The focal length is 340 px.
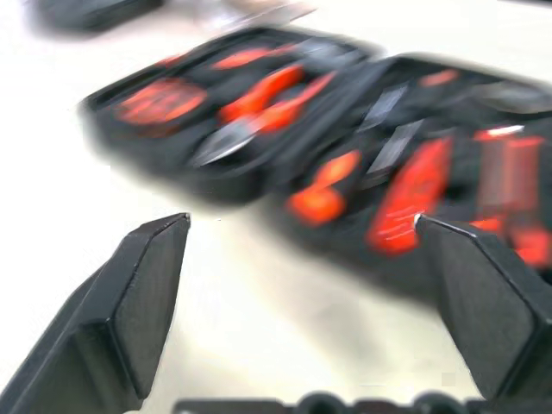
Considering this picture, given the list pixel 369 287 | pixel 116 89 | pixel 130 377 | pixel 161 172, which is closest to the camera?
pixel 130 377

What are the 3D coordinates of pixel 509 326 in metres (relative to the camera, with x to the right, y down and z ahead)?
(0.045, 0.023, 0.064)

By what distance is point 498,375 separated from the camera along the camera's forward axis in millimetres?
67

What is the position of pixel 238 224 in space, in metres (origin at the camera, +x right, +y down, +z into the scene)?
(-0.020, 0.009, 0.185)

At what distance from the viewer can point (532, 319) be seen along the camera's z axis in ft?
0.195

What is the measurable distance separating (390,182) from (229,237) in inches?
3.45

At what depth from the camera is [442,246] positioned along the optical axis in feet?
0.292

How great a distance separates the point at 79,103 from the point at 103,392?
0.285 metres

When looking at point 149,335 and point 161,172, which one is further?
point 161,172

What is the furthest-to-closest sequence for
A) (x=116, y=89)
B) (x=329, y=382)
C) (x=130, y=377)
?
(x=116, y=89)
(x=329, y=382)
(x=130, y=377)

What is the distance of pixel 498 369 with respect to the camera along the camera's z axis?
67 millimetres

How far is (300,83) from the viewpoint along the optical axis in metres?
0.264

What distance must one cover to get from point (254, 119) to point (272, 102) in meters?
0.030

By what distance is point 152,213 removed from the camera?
19.3cm

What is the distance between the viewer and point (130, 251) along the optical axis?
73mm

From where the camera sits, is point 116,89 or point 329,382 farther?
point 116,89

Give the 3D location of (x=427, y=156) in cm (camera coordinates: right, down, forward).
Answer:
(8.2, -2.7, 18.2)

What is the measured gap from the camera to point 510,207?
0.145 meters

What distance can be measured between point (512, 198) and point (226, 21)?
15.26 inches

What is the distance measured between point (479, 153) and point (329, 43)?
0.191 m

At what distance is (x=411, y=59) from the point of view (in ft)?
0.895

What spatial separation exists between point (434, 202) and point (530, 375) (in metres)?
0.108

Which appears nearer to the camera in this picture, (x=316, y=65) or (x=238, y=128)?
(x=238, y=128)
